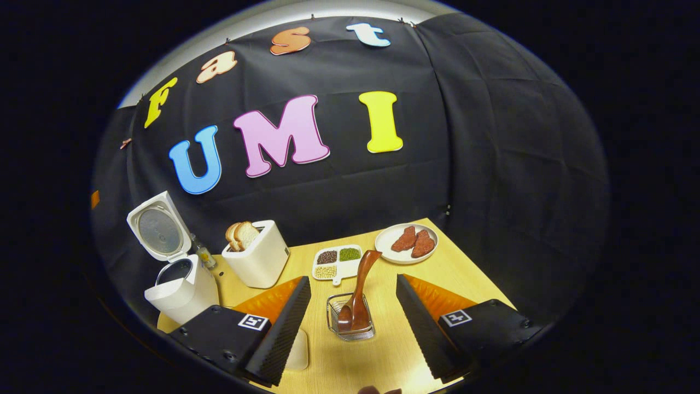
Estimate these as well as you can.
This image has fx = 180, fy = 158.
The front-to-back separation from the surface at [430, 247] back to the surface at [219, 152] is 11.8cm.
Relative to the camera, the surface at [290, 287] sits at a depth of 11.9cm.
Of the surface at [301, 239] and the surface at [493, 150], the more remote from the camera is the surface at [301, 239].
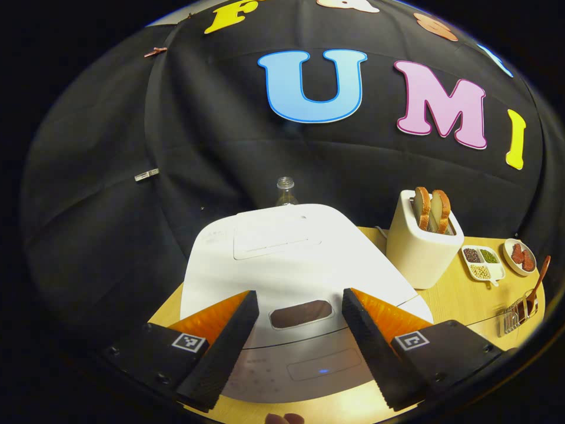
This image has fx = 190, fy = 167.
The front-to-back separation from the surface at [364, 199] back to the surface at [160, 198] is 12.0cm.
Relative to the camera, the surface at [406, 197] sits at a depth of 36.0cm.
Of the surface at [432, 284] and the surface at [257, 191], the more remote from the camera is the surface at [257, 191].
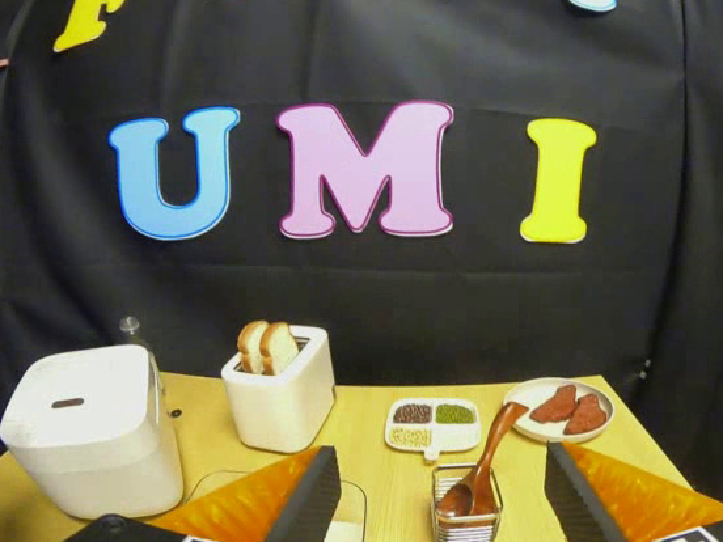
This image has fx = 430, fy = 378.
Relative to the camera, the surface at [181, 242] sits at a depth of 90.1cm.
